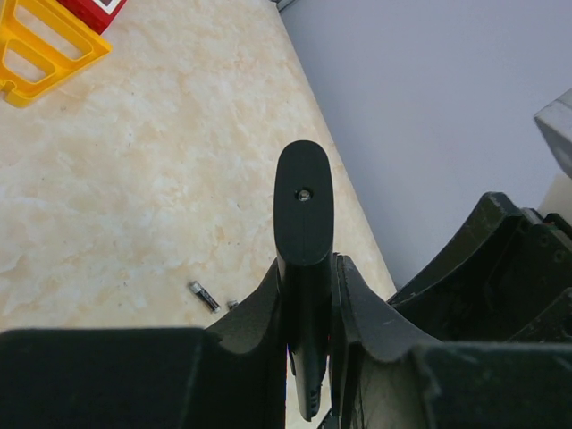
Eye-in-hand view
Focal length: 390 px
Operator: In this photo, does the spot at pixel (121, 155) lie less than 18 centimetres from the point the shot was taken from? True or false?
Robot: False
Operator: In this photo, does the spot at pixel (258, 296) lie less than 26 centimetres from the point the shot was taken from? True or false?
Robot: True
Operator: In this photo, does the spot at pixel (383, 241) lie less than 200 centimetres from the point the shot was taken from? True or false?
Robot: True
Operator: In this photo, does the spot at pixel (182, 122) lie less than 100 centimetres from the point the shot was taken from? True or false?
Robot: True
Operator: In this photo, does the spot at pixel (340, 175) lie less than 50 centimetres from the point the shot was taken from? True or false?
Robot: False
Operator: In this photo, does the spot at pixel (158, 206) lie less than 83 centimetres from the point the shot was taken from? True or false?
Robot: True
